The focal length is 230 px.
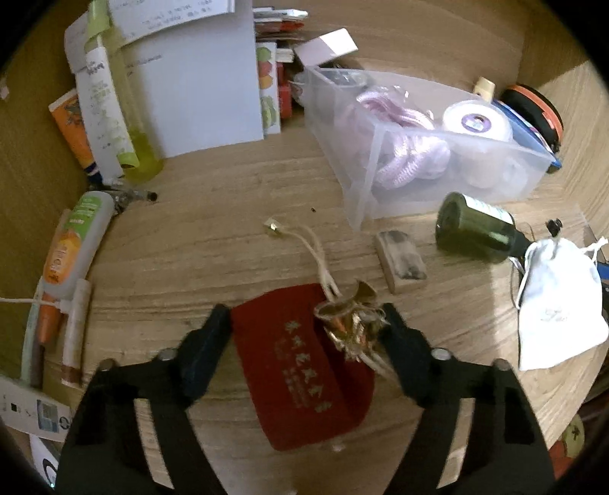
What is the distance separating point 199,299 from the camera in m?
0.13

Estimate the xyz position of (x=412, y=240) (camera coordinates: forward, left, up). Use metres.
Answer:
(0.153, -0.076, 0.005)

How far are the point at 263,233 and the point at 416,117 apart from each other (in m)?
0.14

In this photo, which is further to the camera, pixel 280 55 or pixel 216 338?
pixel 280 55

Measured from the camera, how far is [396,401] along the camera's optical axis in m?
0.09

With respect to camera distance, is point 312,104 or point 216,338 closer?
point 216,338

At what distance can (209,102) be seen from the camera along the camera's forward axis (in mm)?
189

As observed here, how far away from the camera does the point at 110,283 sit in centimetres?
13.0

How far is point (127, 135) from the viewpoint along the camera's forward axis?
15.3 centimetres

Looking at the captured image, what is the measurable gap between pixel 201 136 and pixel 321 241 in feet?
0.60

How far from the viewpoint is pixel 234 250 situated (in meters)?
0.15

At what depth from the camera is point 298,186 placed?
0.19m

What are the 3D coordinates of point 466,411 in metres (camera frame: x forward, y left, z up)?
(0.083, -0.090, -0.091)

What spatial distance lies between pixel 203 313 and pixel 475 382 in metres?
0.14

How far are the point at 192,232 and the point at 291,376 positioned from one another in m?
0.12

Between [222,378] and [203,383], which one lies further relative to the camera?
[222,378]

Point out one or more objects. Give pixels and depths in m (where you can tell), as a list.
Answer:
- lilac rope coil (403, 160)
- dark green glass bottle (475, 228)
- white round tape roll (475, 122): 0.140 m

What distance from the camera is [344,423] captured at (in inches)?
2.96
